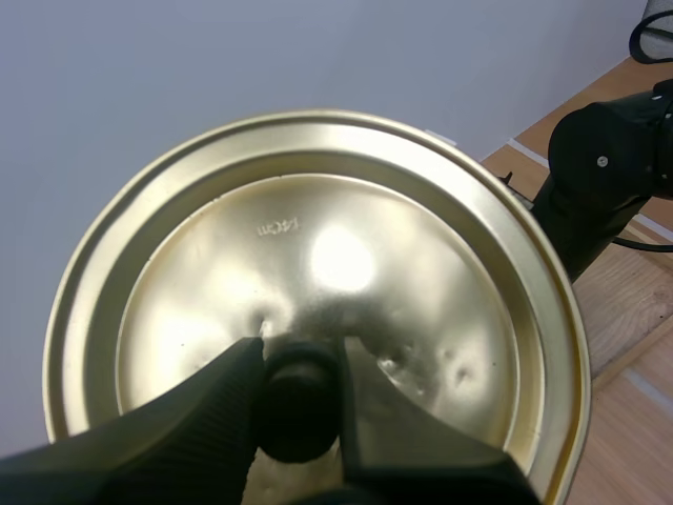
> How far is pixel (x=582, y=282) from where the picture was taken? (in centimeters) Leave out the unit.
45.6
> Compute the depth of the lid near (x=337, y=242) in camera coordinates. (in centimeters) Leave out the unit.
13.5
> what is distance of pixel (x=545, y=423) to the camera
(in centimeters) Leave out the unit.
12.4
